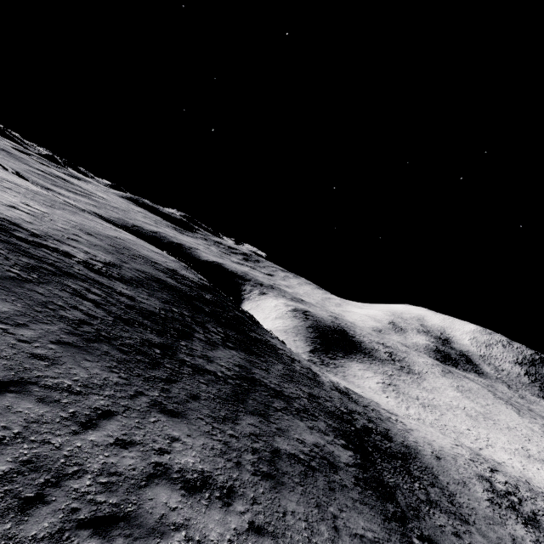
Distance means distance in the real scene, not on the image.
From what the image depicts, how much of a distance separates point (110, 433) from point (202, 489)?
2865 millimetres

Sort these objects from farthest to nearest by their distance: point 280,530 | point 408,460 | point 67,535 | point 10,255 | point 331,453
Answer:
point 408,460
point 331,453
point 10,255
point 280,530
point 67,535

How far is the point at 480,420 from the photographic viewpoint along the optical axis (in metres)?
64.1

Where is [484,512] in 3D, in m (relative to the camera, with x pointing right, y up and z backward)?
(16.28, -18.49, -20.88)

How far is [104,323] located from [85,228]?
16.5 meters

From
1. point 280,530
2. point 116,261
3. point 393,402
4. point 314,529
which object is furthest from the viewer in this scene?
point 393,402

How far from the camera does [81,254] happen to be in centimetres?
1739

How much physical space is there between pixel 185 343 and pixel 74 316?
5821mm

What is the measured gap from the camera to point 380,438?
23.2m

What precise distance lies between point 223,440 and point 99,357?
17.5 feet

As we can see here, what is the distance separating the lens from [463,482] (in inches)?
962

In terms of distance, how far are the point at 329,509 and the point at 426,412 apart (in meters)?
61.8

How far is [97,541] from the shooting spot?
4.85m

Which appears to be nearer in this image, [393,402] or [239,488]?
[239,488]

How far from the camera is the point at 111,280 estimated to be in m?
16.6

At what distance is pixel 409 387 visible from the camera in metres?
75.1

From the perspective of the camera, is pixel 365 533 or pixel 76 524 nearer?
pixel 76 524

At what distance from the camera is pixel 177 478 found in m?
7.12

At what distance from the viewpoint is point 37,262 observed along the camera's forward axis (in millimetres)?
13016

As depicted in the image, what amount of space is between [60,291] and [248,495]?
11010mm

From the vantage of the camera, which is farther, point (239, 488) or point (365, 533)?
point (365, 533)

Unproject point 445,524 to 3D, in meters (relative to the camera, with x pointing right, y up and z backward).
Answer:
(10.24, -14.85, -16.03)

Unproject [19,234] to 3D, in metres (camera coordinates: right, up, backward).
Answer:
(-13.75, 2.06, -14.79)
